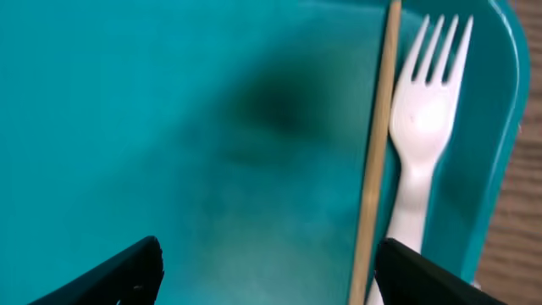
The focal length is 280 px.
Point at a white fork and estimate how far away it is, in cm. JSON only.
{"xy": [420, 127], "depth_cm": 11.3}
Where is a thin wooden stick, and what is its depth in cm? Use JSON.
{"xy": [378, 152], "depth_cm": 12.2}
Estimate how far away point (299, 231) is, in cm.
13.7
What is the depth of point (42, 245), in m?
0.162
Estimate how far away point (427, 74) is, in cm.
11.3
